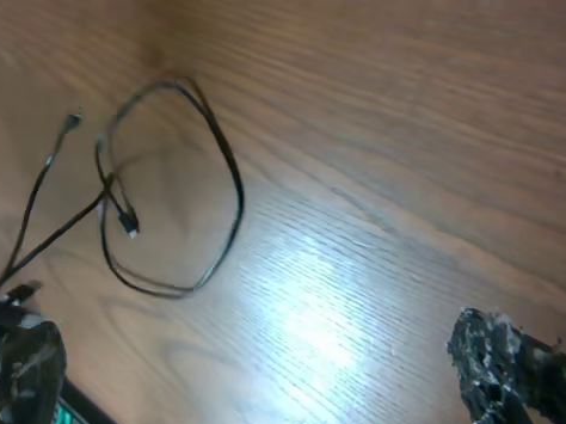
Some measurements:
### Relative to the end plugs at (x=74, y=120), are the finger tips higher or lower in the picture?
In the picture, the finger tips appear lower than the end plugs at (x=74, y=120).

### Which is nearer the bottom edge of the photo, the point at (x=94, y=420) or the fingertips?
The point at (x=94, y=420) is nearer the bottom of the photo than the fingertips.

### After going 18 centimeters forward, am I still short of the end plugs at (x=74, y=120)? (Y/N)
Y

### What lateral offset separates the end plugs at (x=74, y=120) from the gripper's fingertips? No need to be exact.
Roughly 7 inches to the left for the end plugs at (x=74, y=120).

